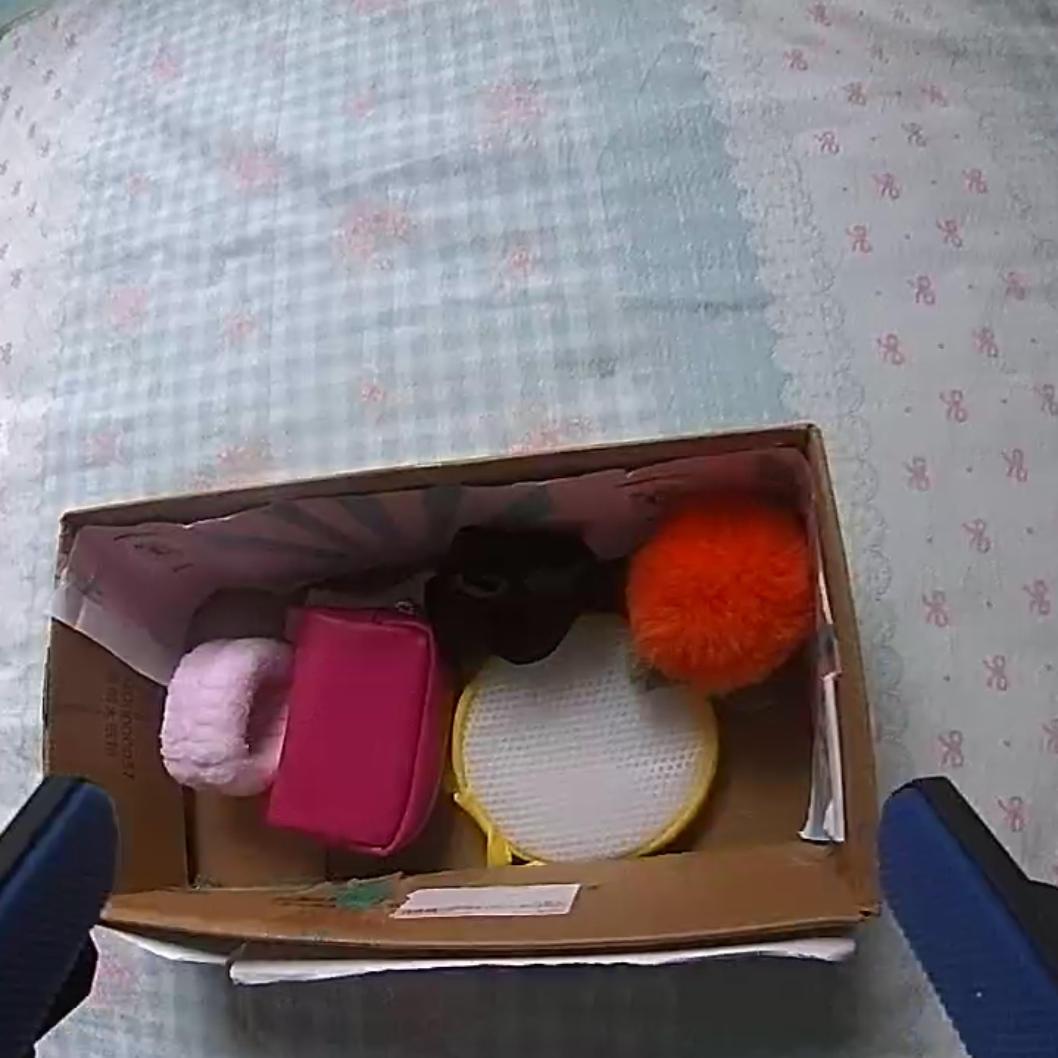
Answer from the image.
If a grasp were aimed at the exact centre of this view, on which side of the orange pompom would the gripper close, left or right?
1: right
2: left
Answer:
2: left
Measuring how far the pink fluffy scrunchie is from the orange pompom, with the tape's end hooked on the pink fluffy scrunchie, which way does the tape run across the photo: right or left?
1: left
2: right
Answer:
2: right
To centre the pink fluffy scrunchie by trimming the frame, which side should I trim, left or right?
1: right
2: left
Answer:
1: right
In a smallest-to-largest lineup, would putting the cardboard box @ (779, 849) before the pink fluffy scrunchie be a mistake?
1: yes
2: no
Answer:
1: yes
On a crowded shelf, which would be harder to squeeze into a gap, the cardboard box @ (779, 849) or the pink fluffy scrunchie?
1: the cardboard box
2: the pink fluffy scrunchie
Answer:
1: the cardboard box
